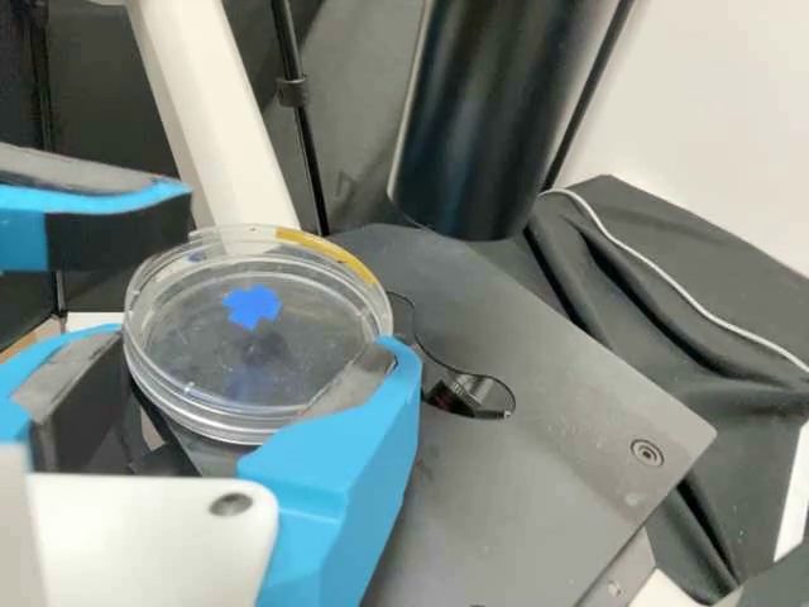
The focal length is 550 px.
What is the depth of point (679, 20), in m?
0.80
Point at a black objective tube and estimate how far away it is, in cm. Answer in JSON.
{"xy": [498, 66], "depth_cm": 13.3}
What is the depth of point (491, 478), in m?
0.20
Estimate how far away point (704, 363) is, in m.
0.58
